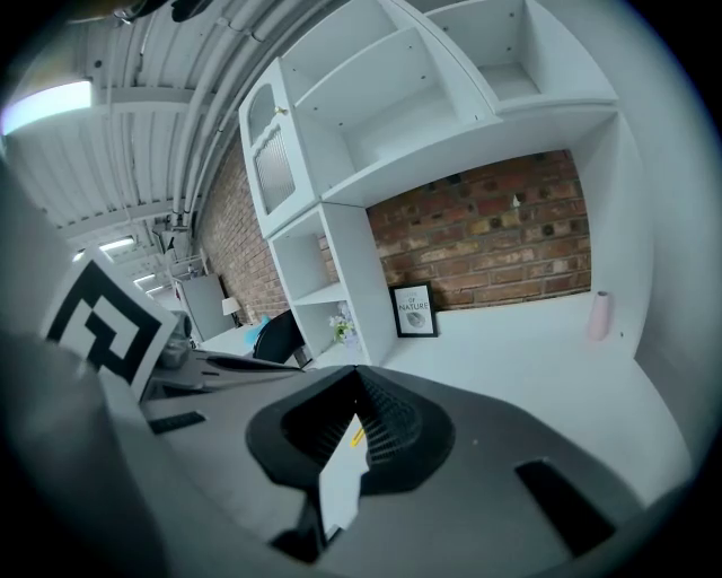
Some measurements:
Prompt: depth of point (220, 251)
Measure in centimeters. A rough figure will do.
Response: Approximately 173 cm.

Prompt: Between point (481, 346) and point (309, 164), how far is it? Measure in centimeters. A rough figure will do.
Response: Approximately 69 cm.

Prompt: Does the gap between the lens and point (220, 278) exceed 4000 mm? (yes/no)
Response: No.

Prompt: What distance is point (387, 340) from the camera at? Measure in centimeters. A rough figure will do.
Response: Approximately 56 cm.

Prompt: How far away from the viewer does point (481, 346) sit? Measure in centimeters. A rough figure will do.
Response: Approximately 42 cm.

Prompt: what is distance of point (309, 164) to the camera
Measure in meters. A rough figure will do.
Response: Approximately 0.38 m.

